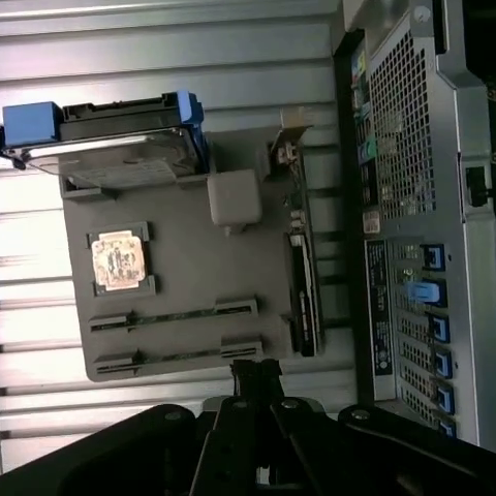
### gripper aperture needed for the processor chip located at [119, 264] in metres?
It's about 0.045 m across.

